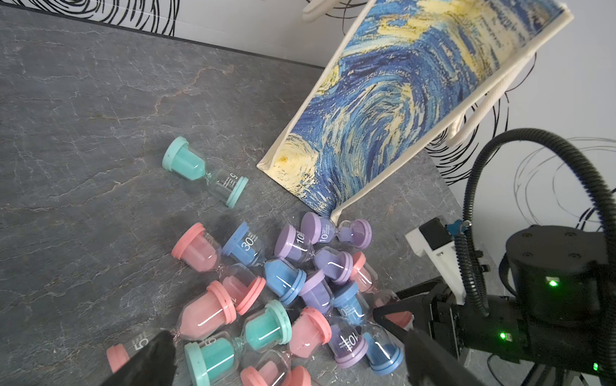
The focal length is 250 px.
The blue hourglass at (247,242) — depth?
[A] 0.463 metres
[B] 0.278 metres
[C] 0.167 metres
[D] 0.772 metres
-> B
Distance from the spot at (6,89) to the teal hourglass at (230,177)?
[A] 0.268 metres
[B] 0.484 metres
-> A
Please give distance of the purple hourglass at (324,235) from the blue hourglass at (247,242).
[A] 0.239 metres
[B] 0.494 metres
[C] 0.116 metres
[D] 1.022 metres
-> C
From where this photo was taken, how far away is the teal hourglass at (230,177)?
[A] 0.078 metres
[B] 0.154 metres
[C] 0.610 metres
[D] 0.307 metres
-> D
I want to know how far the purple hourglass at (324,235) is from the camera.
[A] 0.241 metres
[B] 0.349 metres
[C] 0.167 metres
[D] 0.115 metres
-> B
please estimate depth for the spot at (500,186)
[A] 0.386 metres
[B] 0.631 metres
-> B
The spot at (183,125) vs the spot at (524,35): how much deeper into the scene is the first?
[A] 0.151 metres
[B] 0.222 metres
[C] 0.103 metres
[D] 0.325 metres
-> A
